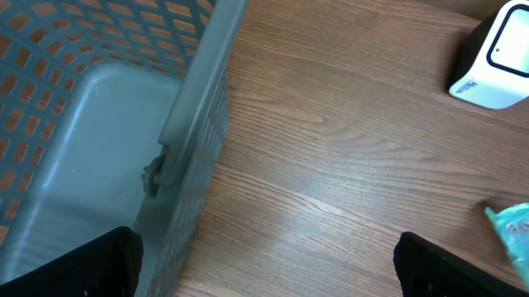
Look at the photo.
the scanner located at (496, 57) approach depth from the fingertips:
0.31 meters
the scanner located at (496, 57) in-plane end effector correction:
0.31 meters right, then 0.03 meters up
